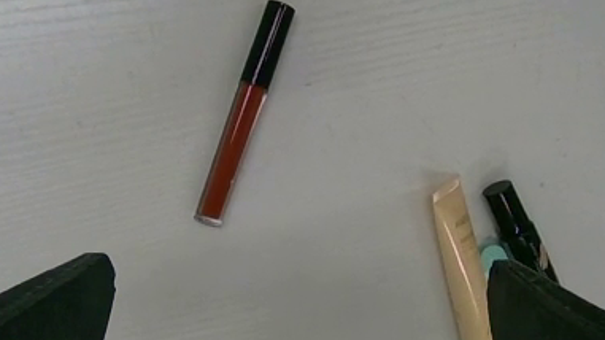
Query: If something struck the beige tube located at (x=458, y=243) on its right as seen in the photo, would the beige tube move toward the edge or the middle of the frame?
Result: the middle
Query: Measuring in pixels up from the bottom edge of the photo, is the red lip gloss at a lesser height than the beige tube?
Result: no
Query: If the beige tube and the red lip gloss swapped places, which way would the red lip gloss have to move across the image, left or right?
Result: right
